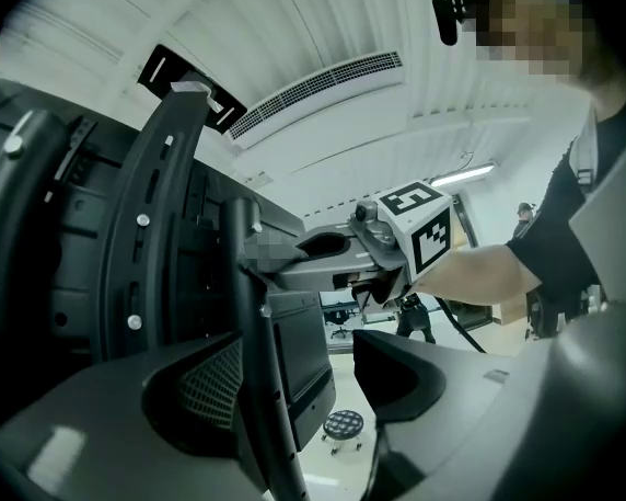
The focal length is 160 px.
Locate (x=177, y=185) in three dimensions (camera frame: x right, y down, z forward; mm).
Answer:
(-151, -75, 146)

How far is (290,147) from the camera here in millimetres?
1352

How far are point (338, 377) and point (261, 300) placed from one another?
2800mm

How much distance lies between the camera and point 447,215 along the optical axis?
0.13 meters

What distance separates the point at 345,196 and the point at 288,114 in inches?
86.81

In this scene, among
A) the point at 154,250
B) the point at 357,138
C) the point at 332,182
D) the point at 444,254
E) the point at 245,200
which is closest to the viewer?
the point at 154,250

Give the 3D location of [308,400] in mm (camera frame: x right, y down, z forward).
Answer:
(-5, 378, 330)

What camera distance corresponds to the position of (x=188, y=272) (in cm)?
14.5

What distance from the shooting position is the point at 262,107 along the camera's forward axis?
96.3cm

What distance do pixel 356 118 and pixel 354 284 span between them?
60.35 inches

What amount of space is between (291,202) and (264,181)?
3.223 feet

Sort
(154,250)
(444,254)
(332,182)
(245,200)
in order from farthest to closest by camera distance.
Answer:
(332,182)
(245,200)
(444,254)
(154,250)

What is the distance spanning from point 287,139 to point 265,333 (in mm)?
1531

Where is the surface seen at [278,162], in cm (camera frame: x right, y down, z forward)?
(-33.0, -87.0, 150.5)

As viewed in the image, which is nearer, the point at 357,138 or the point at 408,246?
the point at 408,246

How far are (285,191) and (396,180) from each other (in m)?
2.01

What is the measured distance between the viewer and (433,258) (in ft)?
0.49

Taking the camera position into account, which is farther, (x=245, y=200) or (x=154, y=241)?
(x=245, y=200)

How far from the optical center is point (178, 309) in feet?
0.40

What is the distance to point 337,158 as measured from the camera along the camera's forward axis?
1694 mm

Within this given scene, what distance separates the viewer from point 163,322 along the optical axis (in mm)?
104

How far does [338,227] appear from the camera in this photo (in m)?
0.21

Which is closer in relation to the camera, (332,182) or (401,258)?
(401,258)
